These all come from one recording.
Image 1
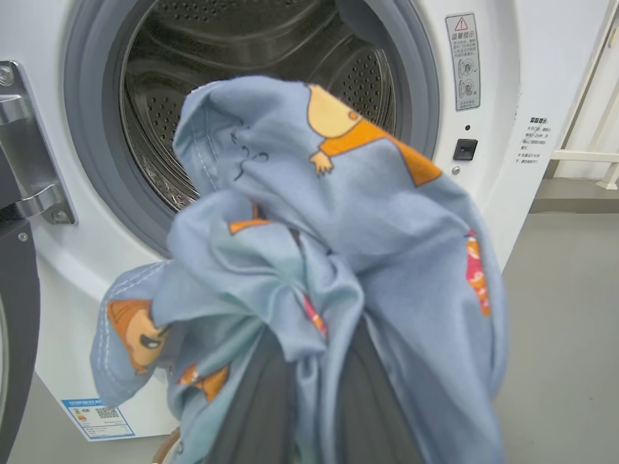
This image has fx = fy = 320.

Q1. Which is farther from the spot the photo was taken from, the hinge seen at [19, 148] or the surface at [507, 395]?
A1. the surface at [507, 395]

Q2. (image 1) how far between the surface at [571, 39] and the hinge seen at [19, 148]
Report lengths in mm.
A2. 459 mm

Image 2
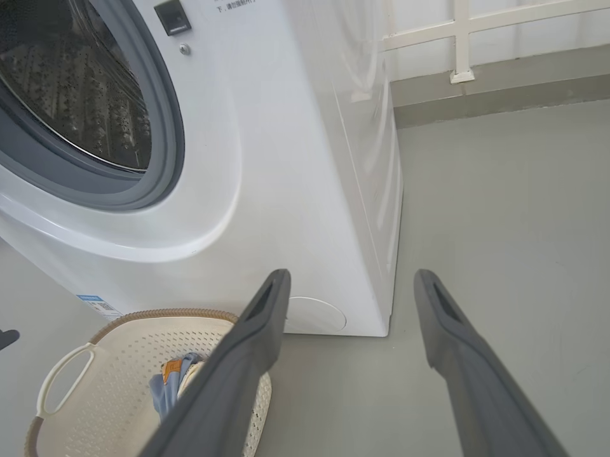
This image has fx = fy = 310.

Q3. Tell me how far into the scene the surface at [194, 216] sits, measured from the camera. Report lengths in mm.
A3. 393 mm

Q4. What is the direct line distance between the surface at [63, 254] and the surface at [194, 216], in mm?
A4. 267 mm

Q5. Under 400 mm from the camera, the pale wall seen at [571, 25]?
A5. no

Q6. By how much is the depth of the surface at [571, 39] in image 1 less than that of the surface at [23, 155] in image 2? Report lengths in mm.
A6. 168 mm

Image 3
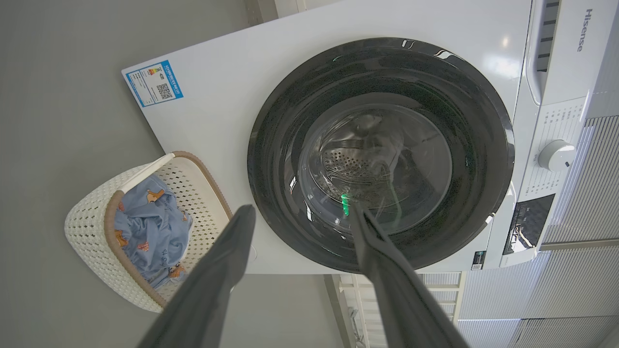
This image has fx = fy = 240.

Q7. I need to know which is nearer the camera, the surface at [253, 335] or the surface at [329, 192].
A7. the surface at [329, 192]

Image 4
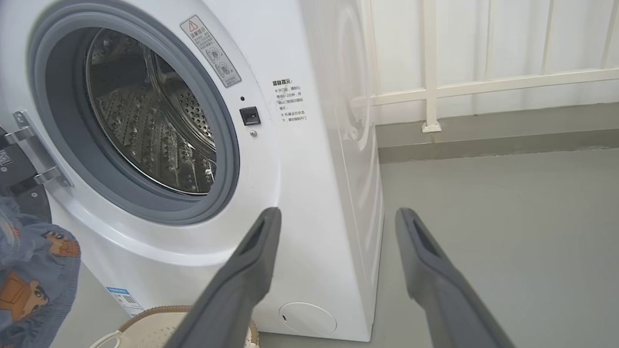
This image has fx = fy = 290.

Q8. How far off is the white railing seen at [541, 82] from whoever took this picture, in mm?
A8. 914 mm

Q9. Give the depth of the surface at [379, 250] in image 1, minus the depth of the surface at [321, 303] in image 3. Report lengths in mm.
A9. -1575 mm

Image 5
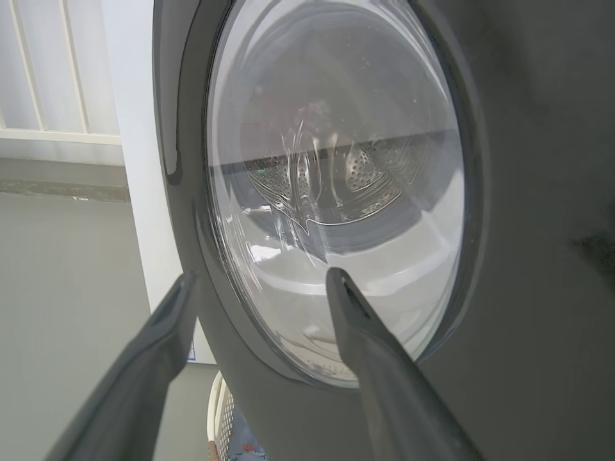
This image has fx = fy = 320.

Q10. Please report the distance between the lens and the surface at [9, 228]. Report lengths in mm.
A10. 925 mm

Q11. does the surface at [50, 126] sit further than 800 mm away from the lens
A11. yes

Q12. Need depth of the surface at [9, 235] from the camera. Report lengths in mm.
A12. 887 mm

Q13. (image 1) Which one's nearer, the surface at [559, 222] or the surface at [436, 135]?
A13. the surface at [436, 135]

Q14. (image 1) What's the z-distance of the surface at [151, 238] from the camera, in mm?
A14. 319 mm

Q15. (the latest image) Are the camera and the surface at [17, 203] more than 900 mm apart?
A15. yes

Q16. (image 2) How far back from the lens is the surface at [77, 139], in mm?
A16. 489 mm

